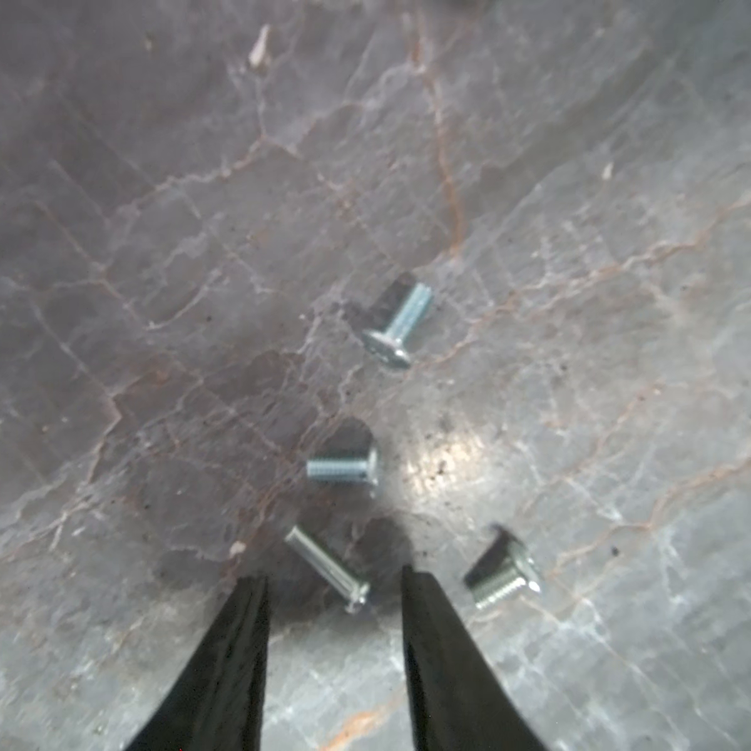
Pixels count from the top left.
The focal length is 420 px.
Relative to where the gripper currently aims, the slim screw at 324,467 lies 0.00 meters left and 0.03 meters up.
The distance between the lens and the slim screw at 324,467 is 0.09 meters.
